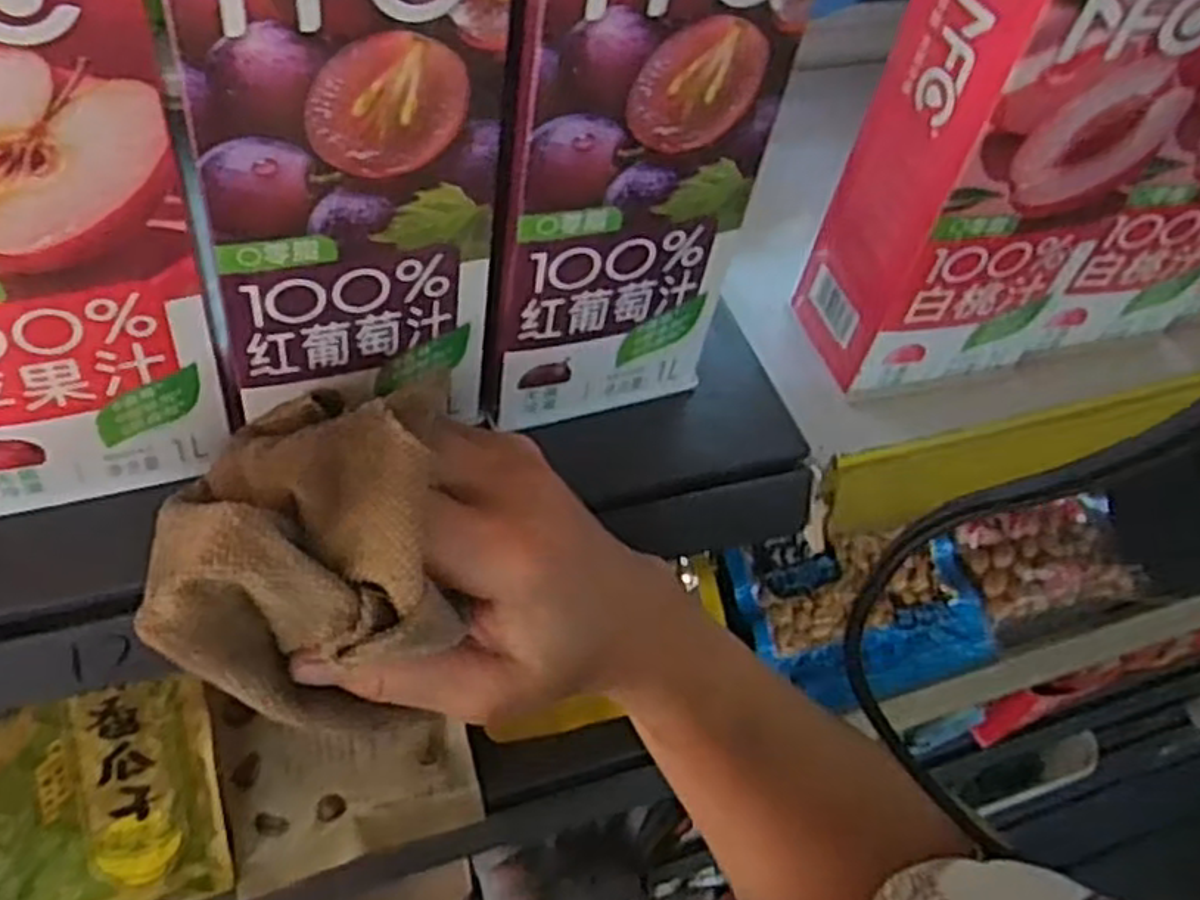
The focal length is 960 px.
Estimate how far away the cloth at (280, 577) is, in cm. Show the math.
Endpoints: (311, 392), (311, 729)
Actual size ≈ 10.1 cm
Size in pixels = 729 − 392 = 337 px
Distance = focal length × actual size / size in pixels = 960 × 10.1 / 337 = 28.8 cm
